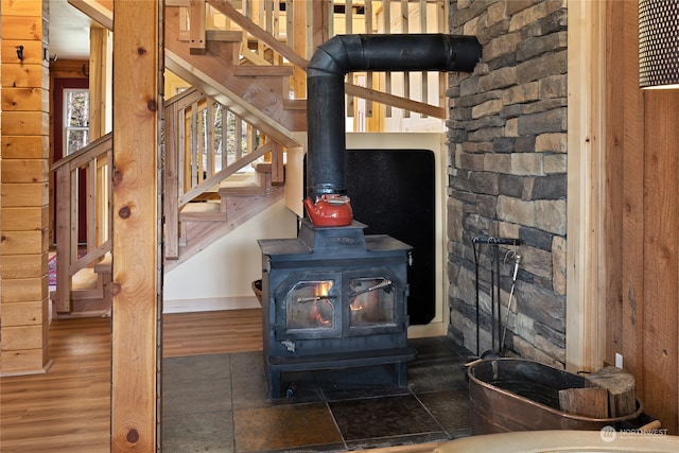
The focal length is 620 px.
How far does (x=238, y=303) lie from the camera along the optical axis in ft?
17.2

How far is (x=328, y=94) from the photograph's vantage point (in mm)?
3389

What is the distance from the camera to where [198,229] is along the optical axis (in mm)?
5199

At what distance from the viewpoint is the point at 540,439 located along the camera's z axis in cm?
142

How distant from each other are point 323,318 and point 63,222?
8.45ft

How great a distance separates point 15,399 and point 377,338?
74.8 inches

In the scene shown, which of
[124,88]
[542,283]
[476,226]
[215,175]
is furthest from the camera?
[215,175]

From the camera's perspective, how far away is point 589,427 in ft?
6.80

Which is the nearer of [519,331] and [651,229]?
[651,229]

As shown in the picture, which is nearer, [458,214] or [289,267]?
[289,267]

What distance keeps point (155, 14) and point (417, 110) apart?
8.01ft

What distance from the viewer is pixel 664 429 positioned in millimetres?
2225

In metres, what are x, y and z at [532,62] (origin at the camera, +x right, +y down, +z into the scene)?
(0.95, -0.81, 3.04)

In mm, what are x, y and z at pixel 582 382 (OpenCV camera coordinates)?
(965, 618, 2447)

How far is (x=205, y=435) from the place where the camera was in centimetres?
274

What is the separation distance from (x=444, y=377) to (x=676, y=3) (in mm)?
2508

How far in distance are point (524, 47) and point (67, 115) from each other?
7938 mm

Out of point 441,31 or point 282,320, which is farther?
point 441,31

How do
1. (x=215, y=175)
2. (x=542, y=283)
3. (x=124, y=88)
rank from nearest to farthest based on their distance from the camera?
(x=124, y=88) < (x=542, y=283) < (x=215, y=175)

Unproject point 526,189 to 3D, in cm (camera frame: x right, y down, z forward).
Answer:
(95, -19, 313)

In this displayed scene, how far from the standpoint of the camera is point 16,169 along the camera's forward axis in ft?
12.0

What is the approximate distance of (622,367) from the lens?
8.21ft

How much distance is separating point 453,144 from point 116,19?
257 centimetres
